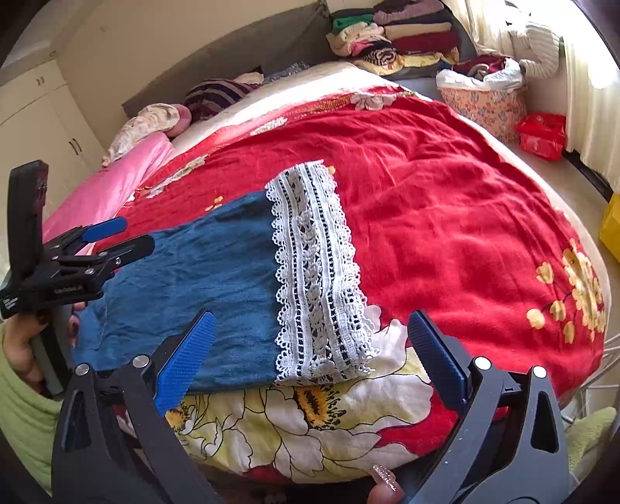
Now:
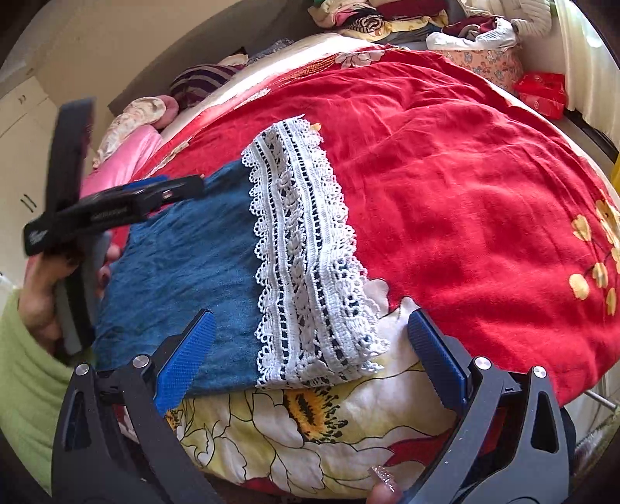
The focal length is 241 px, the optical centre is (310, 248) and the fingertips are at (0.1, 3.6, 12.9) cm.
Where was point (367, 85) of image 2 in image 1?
[378, 133]
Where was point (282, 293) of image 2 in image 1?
[299, 310]
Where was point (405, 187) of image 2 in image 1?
[401, 234]
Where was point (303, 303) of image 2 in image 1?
[317, 319]
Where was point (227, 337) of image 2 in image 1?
[249, 343]
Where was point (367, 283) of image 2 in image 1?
[366, 308]
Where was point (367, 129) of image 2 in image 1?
[375, 179]
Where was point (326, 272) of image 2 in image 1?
[337, 297]
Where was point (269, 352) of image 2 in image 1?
[287, 355]
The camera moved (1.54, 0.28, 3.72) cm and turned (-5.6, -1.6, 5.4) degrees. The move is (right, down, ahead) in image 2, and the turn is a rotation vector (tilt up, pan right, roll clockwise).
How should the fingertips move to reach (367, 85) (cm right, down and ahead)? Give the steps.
Match in image 1: (378, 133)
Lens distortion: too large to triangulate
Depth ≈ 23.3 cm
Right of the camera ≈ 6.8 cm
Down from the camera ≈ -19.4 cm
Offset = (right, down, depth) - fingertips = (6.8, -19.4, 23.3) - (0.1, 3.6, 12.9) = (6.7, -23.0, 10.4) cm
Between the fingers? no
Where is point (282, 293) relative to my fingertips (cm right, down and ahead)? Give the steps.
Match in image 1: (299, 310)
Lens distortion: small
Corrected for the turn = (299, 310) rotated by (5.6, 1.6, -5.4) degrees = (311, 286)
Shift in x = 311 - 282 = 29 px
Pixels from centre = 311 - 310 = 1 px
Depth = (focal length × move right - pixels from centre × move ahead) / shift = (241 × 1.54 - 1 × 3.72) / 29 = (371.14 - 3.72) / 29 = 367.42 / 29 = 12.7 cm
Right of the camera = (x - centre x) × depth / focal length = (282 - 310) × 12.7 / 241 = -1.5 cm
Down from the camera = (y - centre y) × depth / focal length = (293 - 248) × 12.7 / 241 = 2.4 cm
Offset = (right, down, depth) - fingertips = (-1.5, 2.4, 12.7) - (0.1, 3.6, 12.9) = (-1.6, -1.2, -0.2) cm
Between the fingers? maybe
